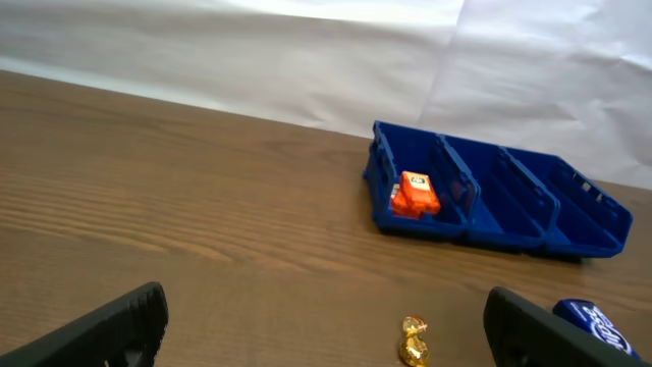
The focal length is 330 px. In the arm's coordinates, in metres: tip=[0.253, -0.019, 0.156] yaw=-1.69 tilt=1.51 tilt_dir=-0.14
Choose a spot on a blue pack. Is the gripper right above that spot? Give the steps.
Blue pack: at (578, 311)
Where the gripper would land: below the image
Error right in the image ≈ 0.271 m
Error up in the image ≈ 0.156 m
Image right, in the arm's axes = (cos(yaw), sin(yaw)) = (cos(-1.69), sin(-1.69)) = (-0.119, -0.993)
Image up, in the arm's axes = (-sin(yaw), cos(yaw)) = (0.993, -0.119)
Move = error right × image right + error up × image up = 0.271 × (-0.119, -0.993) + 0.156 × (0.993, -0.119) = (0.123, -0.288) m
Goal = tip + move = (0.253, -0.019) + (0.123, -0.288) = (0.376, -0.307) m
Length of the move = √(0.123² + (-0.288)²) = 0.313 m
Lined up (within 0.02 m)? 0.313 ≥ 0.02, so no
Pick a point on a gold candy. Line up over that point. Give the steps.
Gold candy: at (413, 348)
Where the gripper would land: below the image
Error right in the image ≈ 0.101 m
Error up in the image ≈ 0.098 m
Image right, in the arm's axes = (cos(yaw), sin(yaw)) = (cos(-1.69), sin(-1.69)) = (-0.119, -0.993)
Image up, in the arm's axes = (-sin(yaw), cos(yaw)) = (0.993, -0.119)
Move = error right × image right + error up × image up = 0.101 × (-0.119, -0.993) + 0.098 × (0.993, -0.119) = (0.085, -0.112) m
Goal = tip + move = (0.253, -0.019) + (0.085, -0.112) = (0.338, -0.131) m
Length of the move = √(0.085² + (-0.112)²) = 0.141 m
Lined up before the move (within 0.02 m)? 0.141 ≥ 0.02, so no
